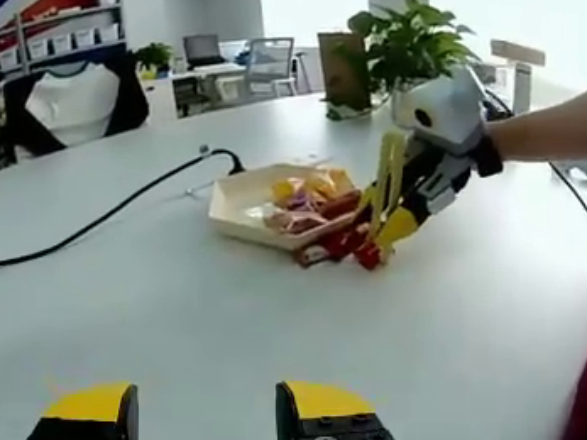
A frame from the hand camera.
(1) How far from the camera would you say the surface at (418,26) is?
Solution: The camera is 85.0 cm from the surface at (418,26).
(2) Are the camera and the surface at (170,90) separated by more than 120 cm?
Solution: yes
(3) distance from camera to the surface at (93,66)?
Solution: Looks like 95.0 cm.
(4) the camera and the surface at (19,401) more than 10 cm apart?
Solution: yes
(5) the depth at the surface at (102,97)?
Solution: Looks like 96.3 cm.
